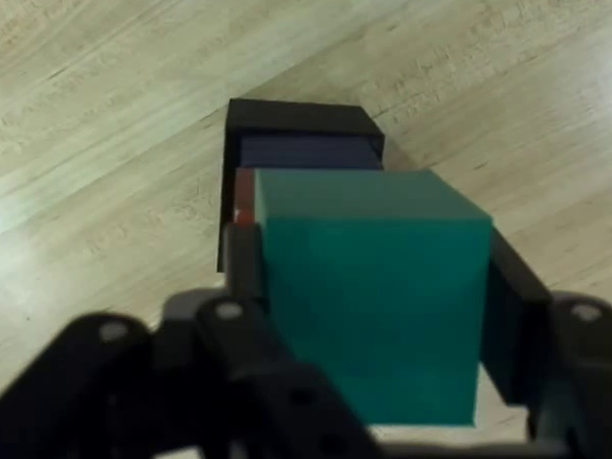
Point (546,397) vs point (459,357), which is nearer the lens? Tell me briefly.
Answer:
point (546,397)
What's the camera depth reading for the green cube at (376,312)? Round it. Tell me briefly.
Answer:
Depth: 15 centimetres.
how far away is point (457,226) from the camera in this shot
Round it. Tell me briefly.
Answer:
Roughly 15 centimetres.
